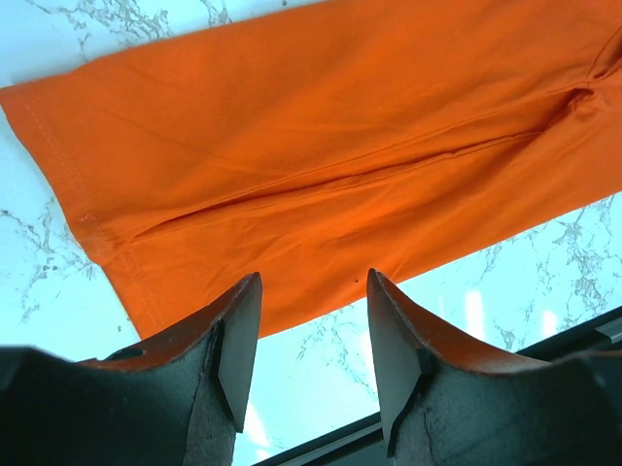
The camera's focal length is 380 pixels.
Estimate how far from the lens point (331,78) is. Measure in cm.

26 centimetres.

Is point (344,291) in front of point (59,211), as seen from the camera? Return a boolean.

False

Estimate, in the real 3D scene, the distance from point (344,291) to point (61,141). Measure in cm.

22 centimetres.

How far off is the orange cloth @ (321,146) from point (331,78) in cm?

5 centimetres.

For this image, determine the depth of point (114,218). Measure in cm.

24 centimetres.

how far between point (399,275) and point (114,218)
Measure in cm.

22 centimetres.

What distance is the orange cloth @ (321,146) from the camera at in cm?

27 centimetres.

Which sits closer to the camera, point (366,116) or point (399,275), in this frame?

Point (366,116).

